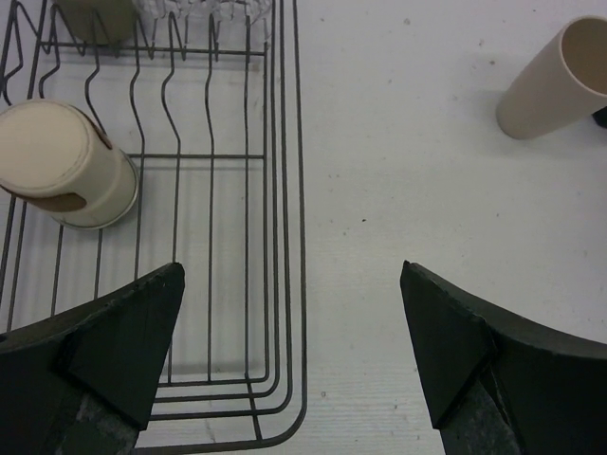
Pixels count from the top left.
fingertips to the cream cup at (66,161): 17.5 centimeters.
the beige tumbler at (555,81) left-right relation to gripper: Right.
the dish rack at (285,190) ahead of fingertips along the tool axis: 18.0 centimeters.
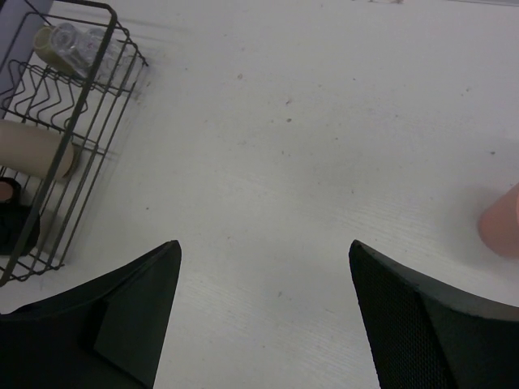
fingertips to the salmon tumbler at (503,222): 24.8 centimeters.
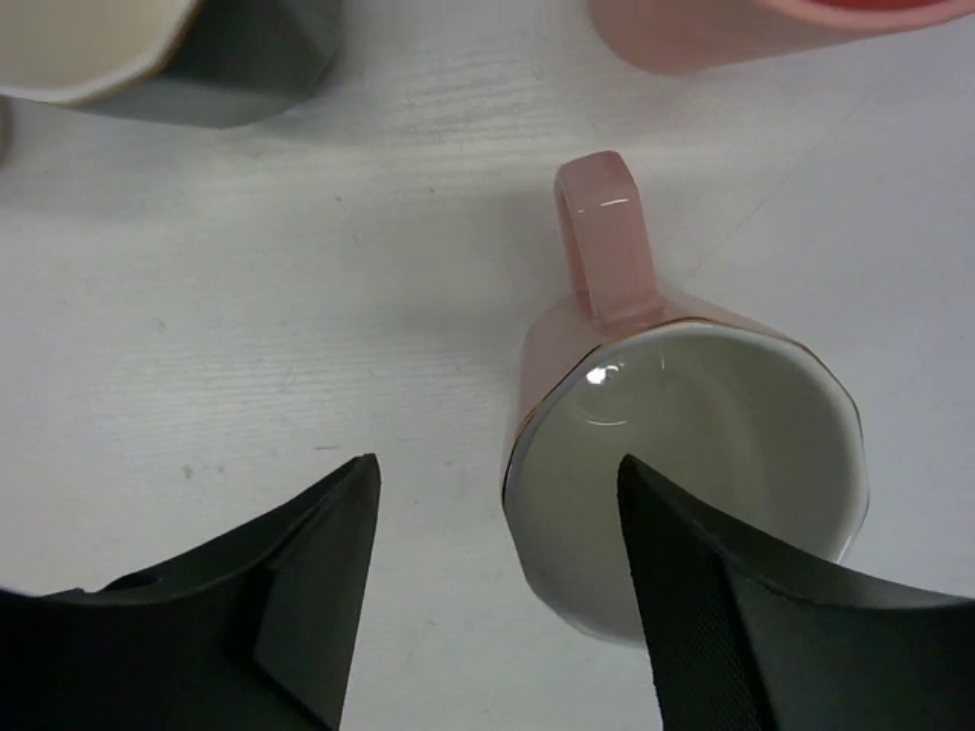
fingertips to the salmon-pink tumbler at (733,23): 10.4 centimeters.
